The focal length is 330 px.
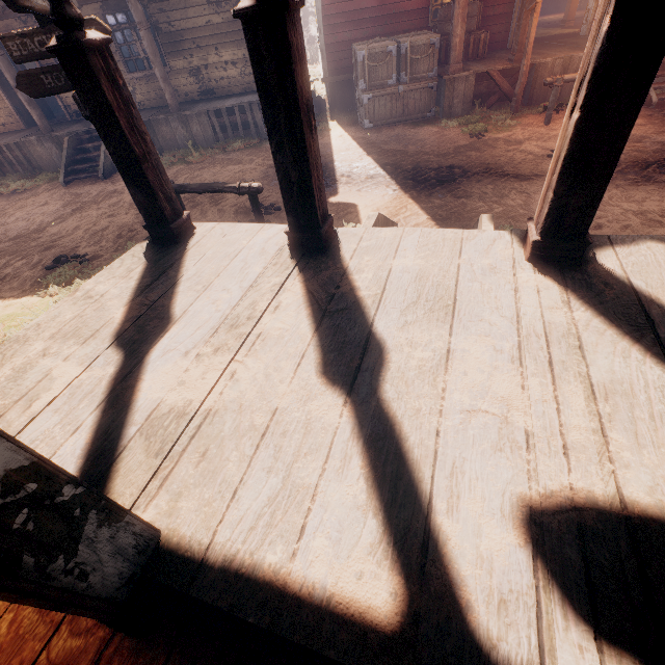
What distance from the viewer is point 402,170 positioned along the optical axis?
6926 mm

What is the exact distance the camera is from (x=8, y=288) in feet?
17.8

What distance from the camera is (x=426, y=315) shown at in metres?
2.24

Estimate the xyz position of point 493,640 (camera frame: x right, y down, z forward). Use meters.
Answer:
(0.52, 1.01, 1.09)

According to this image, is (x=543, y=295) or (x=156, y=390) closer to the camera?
(x=156, y=390)

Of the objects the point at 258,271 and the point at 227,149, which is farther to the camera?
the point at 227,149

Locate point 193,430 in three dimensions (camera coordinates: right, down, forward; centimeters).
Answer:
(-76, 54, 183)

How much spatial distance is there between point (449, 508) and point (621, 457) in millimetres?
804

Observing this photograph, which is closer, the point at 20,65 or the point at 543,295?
the point at 543,295

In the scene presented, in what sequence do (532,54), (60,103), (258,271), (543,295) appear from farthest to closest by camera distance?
1. (60,103)
2. (532,54)
3. (258,271)
4. (543,295)

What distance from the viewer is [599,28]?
171cm

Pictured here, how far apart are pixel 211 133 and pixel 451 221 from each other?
8.58 m

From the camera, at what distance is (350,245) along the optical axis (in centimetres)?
305

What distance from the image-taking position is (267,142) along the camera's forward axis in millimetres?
9852

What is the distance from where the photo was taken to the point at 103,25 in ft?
12.5

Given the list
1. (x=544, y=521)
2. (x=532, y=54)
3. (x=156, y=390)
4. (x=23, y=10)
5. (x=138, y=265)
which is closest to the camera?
(x=544, y=521)

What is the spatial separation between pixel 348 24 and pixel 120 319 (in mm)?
11956

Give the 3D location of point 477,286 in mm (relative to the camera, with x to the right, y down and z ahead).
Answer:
(1042, -332, 2391)

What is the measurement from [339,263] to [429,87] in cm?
897

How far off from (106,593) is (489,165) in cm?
784

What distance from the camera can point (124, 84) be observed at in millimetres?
2801

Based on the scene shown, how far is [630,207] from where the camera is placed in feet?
15.6

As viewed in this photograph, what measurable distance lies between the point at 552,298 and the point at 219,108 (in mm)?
11116
